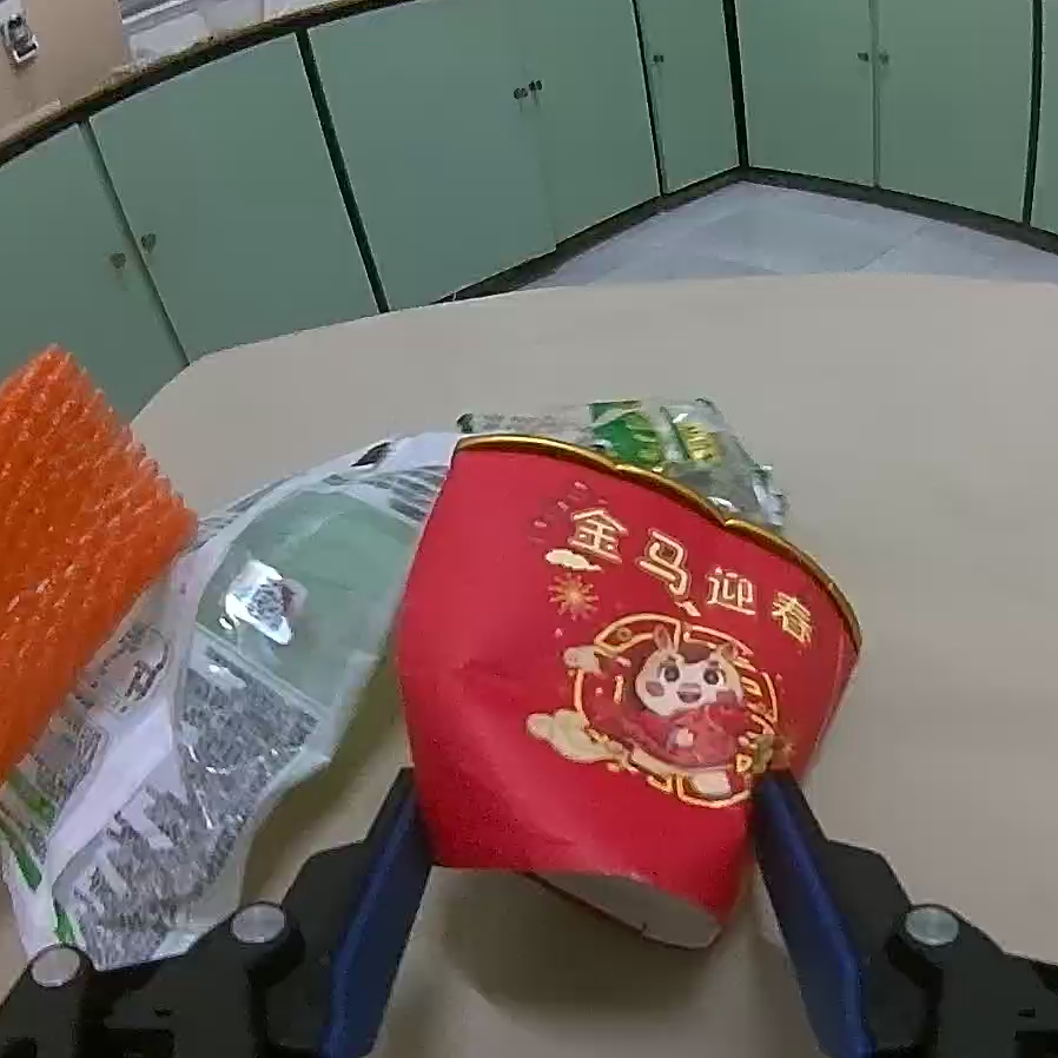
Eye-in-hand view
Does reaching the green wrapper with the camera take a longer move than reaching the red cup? yes
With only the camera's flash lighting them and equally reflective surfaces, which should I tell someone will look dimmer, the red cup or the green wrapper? the green wrapper
